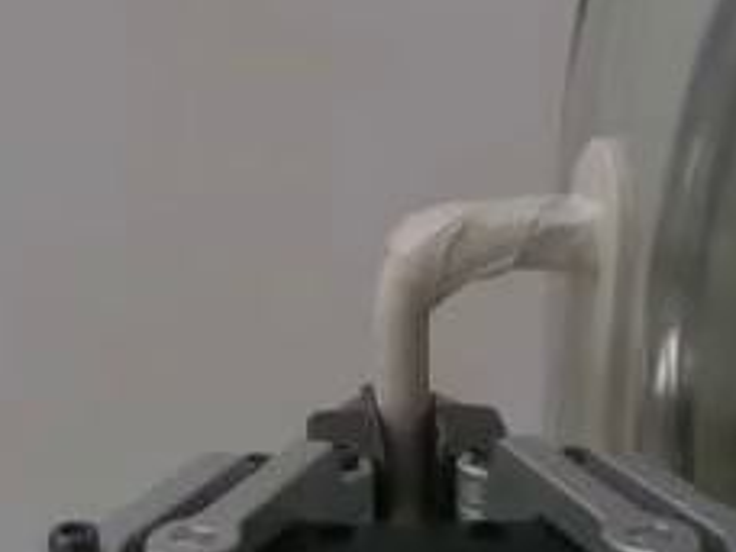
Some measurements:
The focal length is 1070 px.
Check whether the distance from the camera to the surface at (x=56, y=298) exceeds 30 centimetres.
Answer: yes
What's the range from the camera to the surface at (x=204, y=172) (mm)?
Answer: Looks like 497 millimetres.
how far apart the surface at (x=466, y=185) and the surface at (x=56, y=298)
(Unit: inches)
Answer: Around 7.9 inches, point to point.
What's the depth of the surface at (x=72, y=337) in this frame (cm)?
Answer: Maybe 49.3 centimetres.
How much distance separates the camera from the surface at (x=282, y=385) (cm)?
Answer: About 50.6 centimetres from the camera.
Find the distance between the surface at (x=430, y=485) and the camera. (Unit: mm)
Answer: 222 millimetres, roughly.
